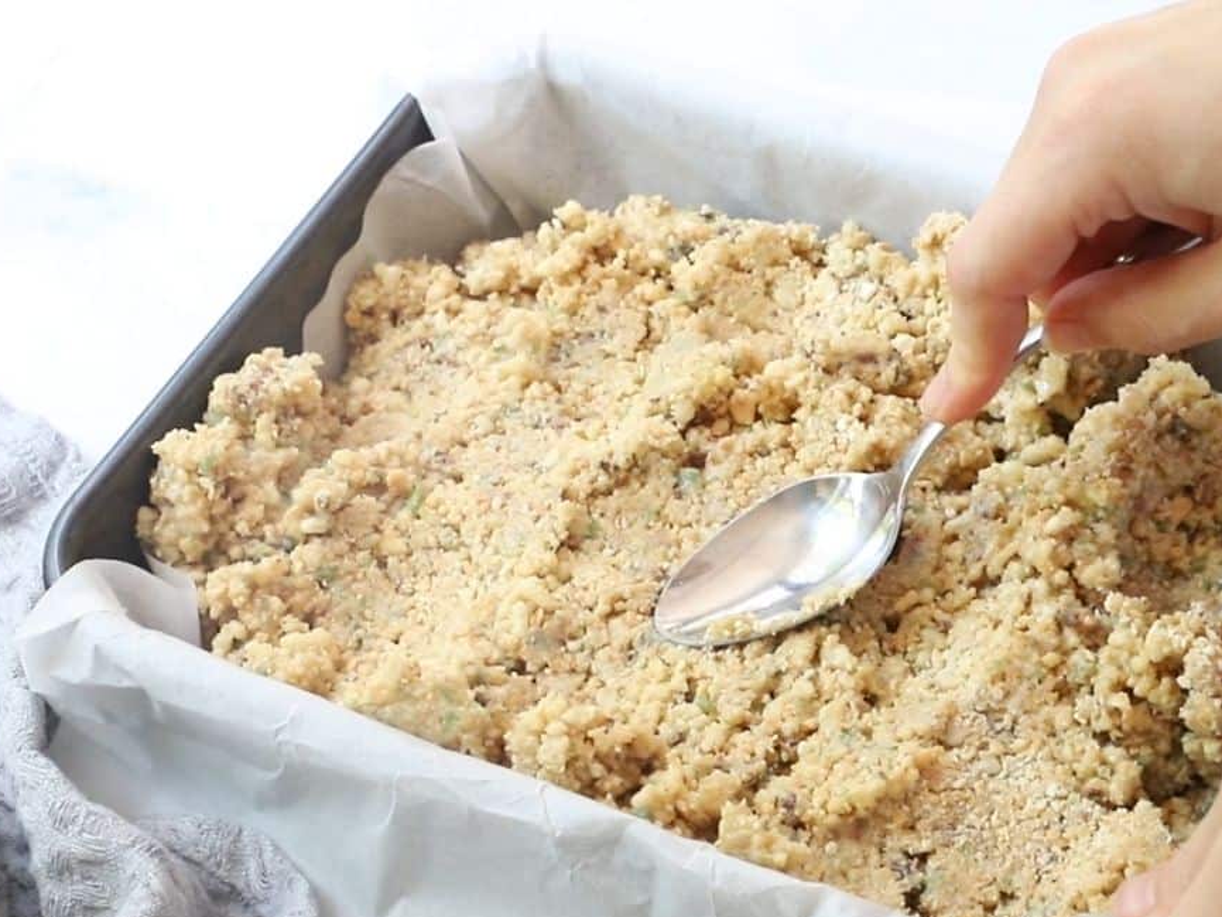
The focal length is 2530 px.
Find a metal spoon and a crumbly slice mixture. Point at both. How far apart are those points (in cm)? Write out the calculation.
Metal spoon: pixel (794, 550), depth ≈ 52.5 cm
Crumbly slice mixture: pixel (690, 418), depth ≈ 54.3 cm
Difference across the image ≈ 3.6 cm
Depth difference = 54.3 - 52.5 = 1.8 cm
Distance = √(difference across the image² + depth difference²) = √(3.6² + 1.8²) = 4.0 cm
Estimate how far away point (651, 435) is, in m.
0.536
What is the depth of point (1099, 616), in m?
0.510
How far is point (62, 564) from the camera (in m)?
0.511
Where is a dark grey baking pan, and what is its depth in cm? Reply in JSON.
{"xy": [338, 229], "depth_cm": 56.9}
